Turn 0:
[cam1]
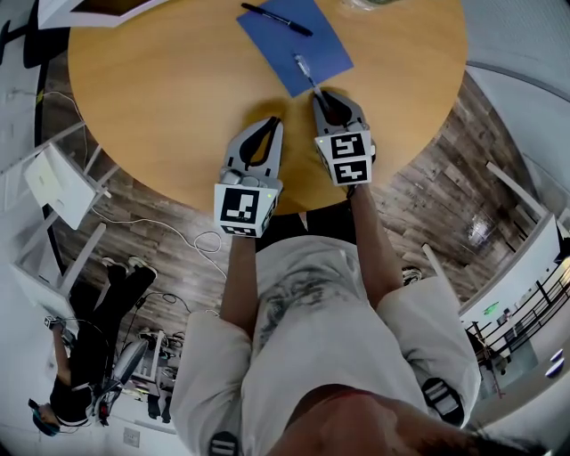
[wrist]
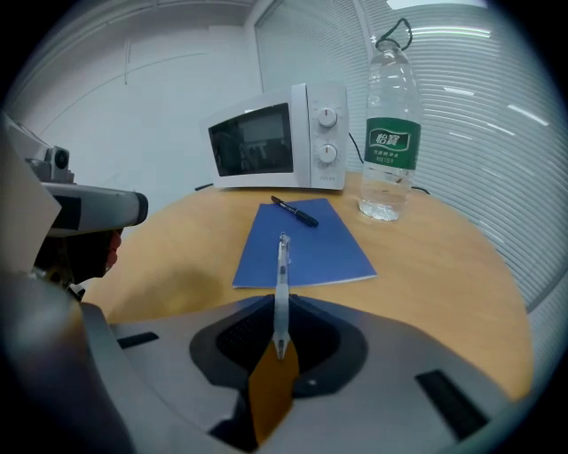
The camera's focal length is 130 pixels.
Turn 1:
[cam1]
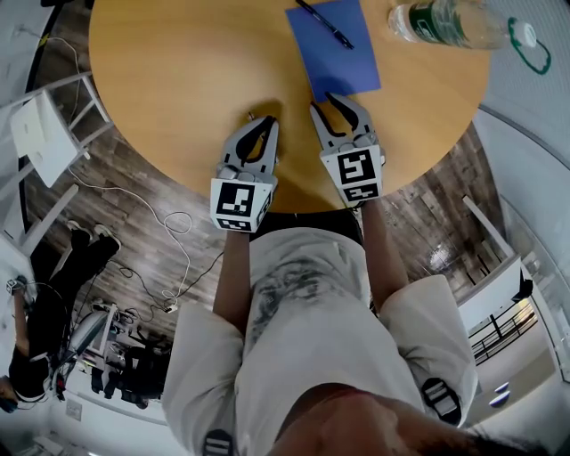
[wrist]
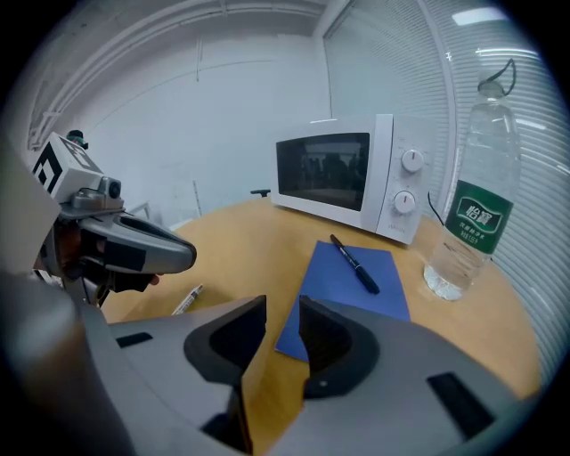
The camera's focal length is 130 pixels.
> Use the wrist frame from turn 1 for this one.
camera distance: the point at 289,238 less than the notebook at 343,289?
No
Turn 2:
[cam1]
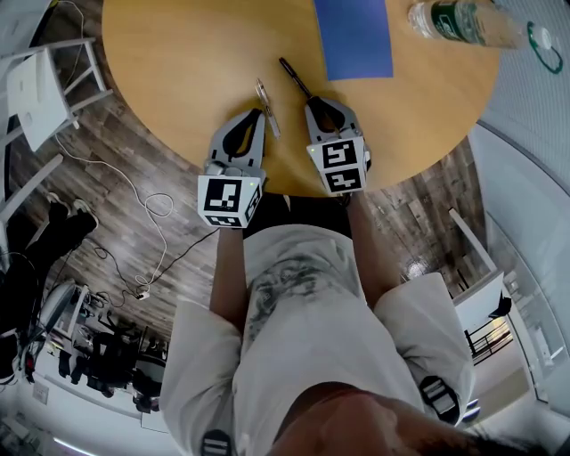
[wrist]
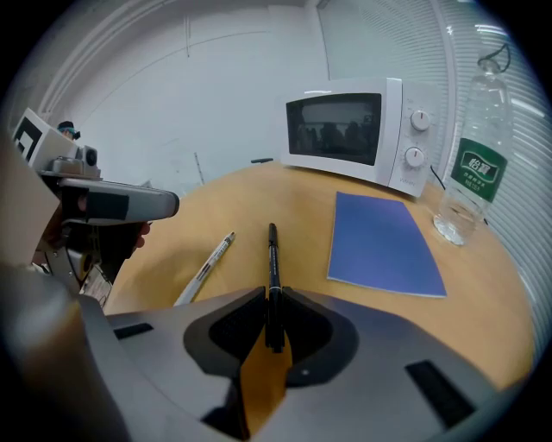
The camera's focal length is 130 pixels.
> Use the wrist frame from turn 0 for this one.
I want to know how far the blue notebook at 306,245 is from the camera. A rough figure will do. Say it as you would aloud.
One hundred seventy-one millimetres
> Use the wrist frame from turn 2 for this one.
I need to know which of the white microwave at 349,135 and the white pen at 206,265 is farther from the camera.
The white microwave
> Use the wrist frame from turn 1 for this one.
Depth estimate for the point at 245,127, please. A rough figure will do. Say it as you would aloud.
One thousand two hundred one millimetres
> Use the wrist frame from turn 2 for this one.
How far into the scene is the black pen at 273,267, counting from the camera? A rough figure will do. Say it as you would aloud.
One hundred thirty millimetres
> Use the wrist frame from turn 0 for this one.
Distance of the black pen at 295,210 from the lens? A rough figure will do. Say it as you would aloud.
Two hundred thirty-three millimetres
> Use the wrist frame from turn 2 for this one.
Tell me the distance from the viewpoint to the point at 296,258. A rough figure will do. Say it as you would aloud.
One hundred forty-seven millimetres
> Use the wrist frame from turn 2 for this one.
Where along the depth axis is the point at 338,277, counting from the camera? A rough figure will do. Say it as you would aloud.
One hundred nineteen millimetres
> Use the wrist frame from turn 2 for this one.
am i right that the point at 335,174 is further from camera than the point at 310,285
Yes
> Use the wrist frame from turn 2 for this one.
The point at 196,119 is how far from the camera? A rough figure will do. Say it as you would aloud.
One thousand sixty-eight millimetres
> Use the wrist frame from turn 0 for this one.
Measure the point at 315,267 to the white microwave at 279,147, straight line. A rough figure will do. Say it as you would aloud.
Two hundred ninety millimetres
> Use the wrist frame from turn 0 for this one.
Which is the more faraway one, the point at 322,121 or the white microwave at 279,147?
The white microwave at 279,147
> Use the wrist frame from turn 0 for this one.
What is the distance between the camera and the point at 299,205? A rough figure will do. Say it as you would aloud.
Two hundred seventy-five millimetres
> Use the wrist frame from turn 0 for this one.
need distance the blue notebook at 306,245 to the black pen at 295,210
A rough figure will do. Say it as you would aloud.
Eighty-three millimetres
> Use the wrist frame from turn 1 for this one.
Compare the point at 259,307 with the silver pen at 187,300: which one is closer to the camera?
The point at 259,307
